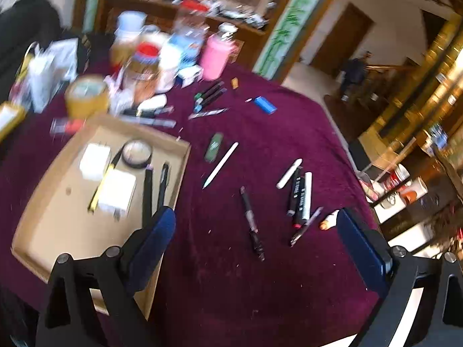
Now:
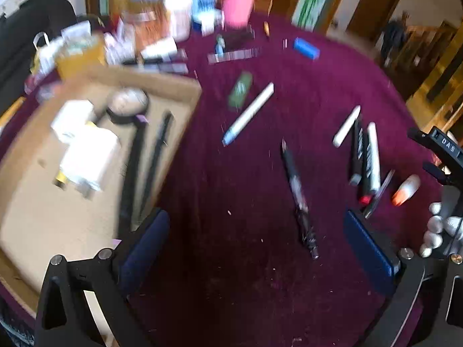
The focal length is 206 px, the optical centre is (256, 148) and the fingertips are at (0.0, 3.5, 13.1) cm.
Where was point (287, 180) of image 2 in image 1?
[243, 213]
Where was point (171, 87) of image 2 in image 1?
[167, 143]
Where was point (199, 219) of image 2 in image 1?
[192, 236]
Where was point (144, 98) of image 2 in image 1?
[149, 151]
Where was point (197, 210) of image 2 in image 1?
[191, 230]
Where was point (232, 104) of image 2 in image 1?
[208, 158]
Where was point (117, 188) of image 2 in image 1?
[136, 216]
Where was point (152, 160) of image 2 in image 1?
[158, 197]
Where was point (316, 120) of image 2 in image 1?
[267, 170]
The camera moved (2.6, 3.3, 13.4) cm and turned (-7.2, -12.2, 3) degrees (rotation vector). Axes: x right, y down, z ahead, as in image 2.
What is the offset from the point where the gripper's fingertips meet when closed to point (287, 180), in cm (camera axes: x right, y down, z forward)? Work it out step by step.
Same point in image 1: (243, 213)
Lens distortion: small
Without the rotation = (243, 213) rotated by (7.2, 12.2, -3) degrees = (290, 185)
Parallax in y = 185 - 180 = 5 px, too small to triangulate
Depth by eye: about 23.7 cm
Right of the camera = (x - centre x) * depth / focal length = (287 - 256) * 23.7 / 206 = 3.6 cm
Down from the camera = (y - centre y) * depth / focal length = (180 - 148) * 23.7 / 206 = 3.7 cm
Offset = (right, down, depth) - fingertips = (3.6, 3.7, 23.7) - (0.0, 3.5, 13.1) = (3.6, 0.2, 10.6) cm
Between the fingers? no
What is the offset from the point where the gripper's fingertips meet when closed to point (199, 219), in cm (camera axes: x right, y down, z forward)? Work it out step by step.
Same point in image 1: (192, 236)
Lens distortion: too large to triangulate
Depth by eye: about 18.3 cm
Right of the camera: about -5.5 cm
Down from the camera: about 6.8 cm
Offset = (right, down, depth) - fingertips = (-5.5, 6.8, 18.3) - (0.0, 3.5, 13.1) = (-5.5, 3.3, 5.2) cm
Between the fingers? no
